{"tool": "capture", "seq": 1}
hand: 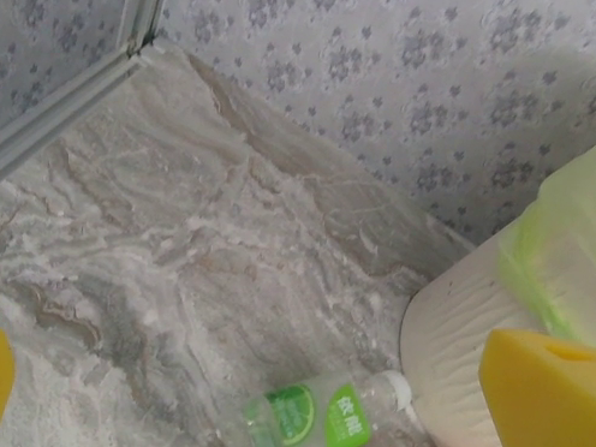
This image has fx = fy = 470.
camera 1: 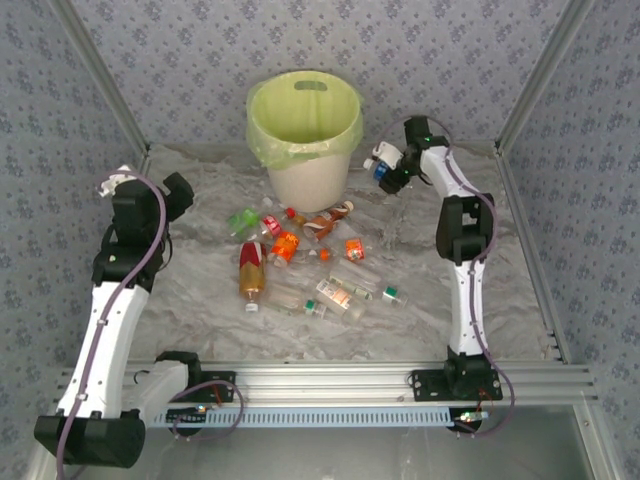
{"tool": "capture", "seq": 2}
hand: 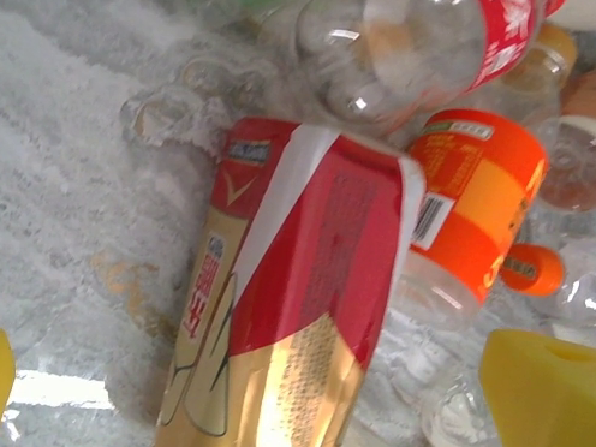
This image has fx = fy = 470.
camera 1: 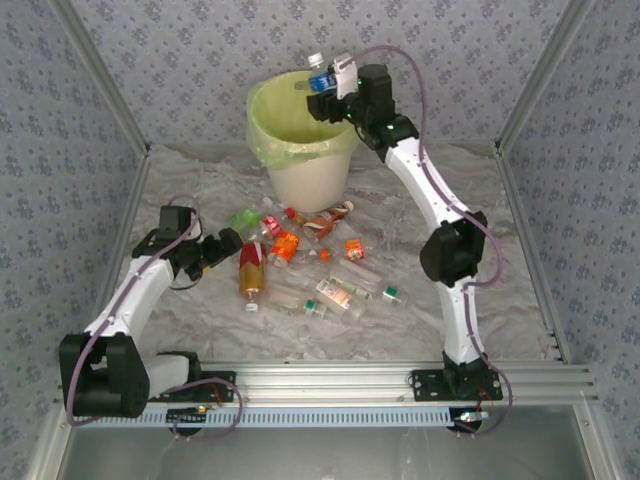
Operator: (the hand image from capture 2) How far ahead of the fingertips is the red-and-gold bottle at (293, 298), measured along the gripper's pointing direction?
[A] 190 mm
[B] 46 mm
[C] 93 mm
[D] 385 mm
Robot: [B]
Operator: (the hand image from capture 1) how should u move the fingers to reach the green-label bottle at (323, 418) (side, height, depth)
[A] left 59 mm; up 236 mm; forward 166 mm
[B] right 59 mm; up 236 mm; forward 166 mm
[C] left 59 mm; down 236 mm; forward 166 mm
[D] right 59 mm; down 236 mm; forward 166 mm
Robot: [D]
